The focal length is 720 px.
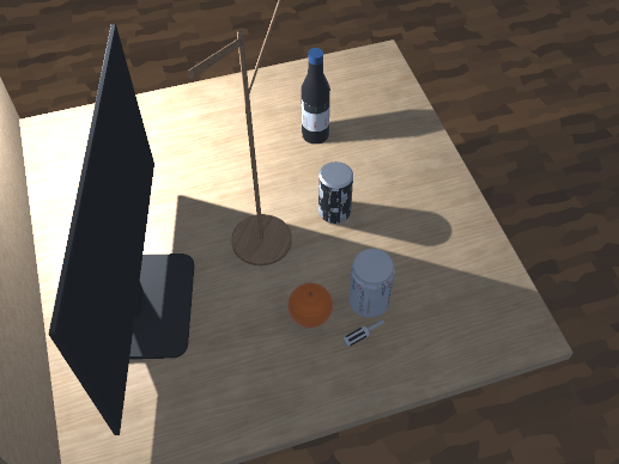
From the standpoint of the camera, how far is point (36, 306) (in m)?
1.314

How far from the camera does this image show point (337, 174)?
138.3cm

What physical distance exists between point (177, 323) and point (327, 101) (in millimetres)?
547

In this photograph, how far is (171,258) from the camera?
140.7cm

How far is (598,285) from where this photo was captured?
2.336m

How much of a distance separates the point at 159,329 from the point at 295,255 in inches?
11.62

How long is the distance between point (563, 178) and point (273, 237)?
5.043 feet

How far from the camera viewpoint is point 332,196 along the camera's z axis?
1391mm

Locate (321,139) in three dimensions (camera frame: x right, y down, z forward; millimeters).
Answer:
(26, -202, 1581)

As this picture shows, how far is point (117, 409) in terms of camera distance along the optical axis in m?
1.123

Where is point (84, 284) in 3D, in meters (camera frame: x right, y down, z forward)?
(-0.299, 0.069, 0.969)

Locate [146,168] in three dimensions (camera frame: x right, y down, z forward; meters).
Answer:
(-0.307, -0.121, 1.374)

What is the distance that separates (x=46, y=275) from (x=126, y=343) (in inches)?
12.30

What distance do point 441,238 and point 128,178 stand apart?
616mm

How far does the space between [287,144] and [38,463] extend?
827 millimetres

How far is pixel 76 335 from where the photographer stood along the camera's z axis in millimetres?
928

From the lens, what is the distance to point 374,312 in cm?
132.0

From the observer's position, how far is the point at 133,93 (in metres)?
1.281
